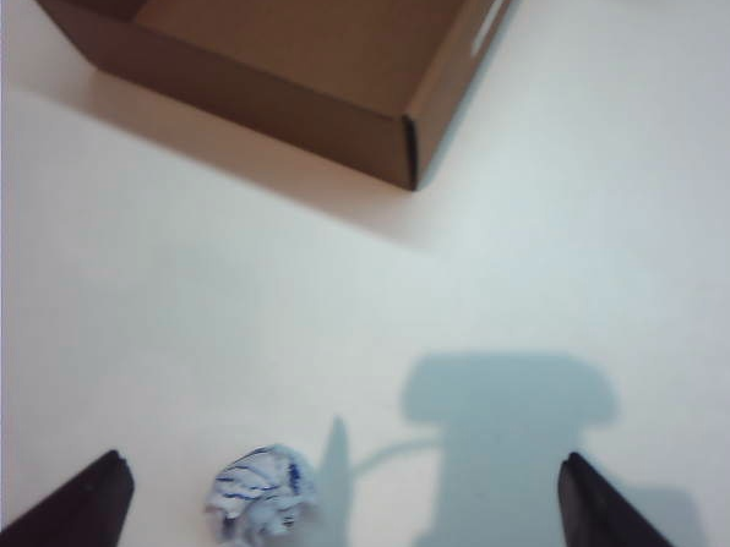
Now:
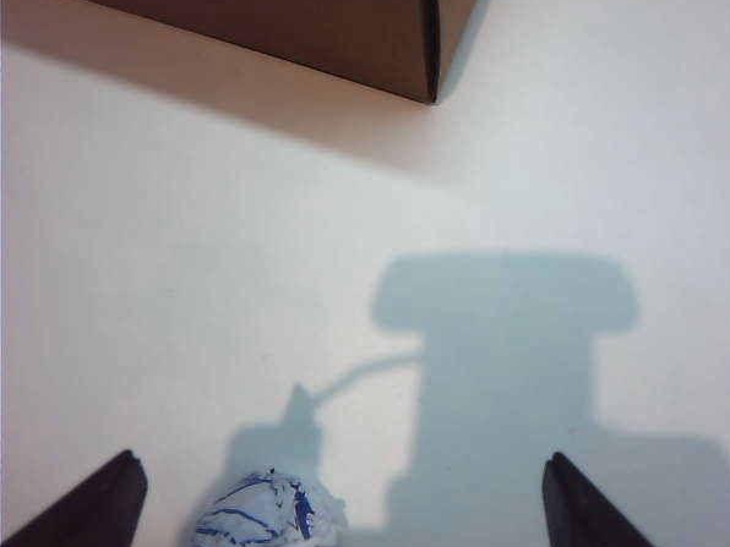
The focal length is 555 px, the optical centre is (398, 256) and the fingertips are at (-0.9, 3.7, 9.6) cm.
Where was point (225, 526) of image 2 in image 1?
[239, 476]
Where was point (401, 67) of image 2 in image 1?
[389, 165]
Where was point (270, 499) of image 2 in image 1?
[272, 462]
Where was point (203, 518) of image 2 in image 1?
[222, 472]
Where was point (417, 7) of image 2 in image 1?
[401, 131]
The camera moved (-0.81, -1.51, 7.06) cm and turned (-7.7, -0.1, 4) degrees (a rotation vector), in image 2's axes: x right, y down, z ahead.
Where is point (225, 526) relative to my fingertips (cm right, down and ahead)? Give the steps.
Match in image 1: (239, 476)
Lens distortion: small
With the camera's turn undone = (239, 476) rotated by (7.7, 0.1, -4) degrees = (259, 403)
Shift in y = 403 - 526 = -123 px
Pixels from centre = 403 - 256 = 147 px
Depth = (focal length × move down - pixels from centre × move ahead) / shift = (555 × (-1.51) - 147 × 7.06) / (-123) = (-838.05 - 1037.82) / (-123) = -1875.87 / (-123) = 15.3 cm
Right of the camera = (x - centre x) × depth / focal length = (225 - 398) × 15.3 / 555 = -4.8 cm
Down from the camera = (y - centre y) × depth / focal length = (526 - 256) × 15.3 / 555 = 7.4 cm
Offset = (right, down, depth) - fingertips = (-4.8, 7.4, 15.3) - (-0.9, 3.7, 9.6) = (-3.9, 3.7, 5.7) cm
If I closed now, would that point be between the fingertips? no
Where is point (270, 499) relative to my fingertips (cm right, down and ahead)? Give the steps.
Match in image 1: (272, 462)
Lens distortion: small
With the camera's turn undone = (272, 462) rotated by (7.7, 0.1, -4) degrees = (290, 388)
Shift in y = 388 - 499 = -111 px
Pixels from centre = 388 - 256 = 132 px
Depth = (focal length × move down - pixels from centre × move ahead) / shift = (555 × (-1.51) - 132 × 7.06) / (-111) = (-838.05 - 931.92) / (-111) = -1769.97 / (-111) = 15.9 cm
Right of the camera = (x - centre x) × depth / focal length = (270 - 398) × 15.9 / 555 = -3.7 cm
Down from the camera = (y - centre y) × depth / focal length = (499 - 256) × 15.9 / 555 = 7.0 cm
Offset = (right, down, depth) - fingertips = (-3.7, 7.0, 15.9) - (-0.9, 3.7, 9.6) = (-2.8, 3.3, 6.3) cm
If I closed now, would that point be between the fingertips? no
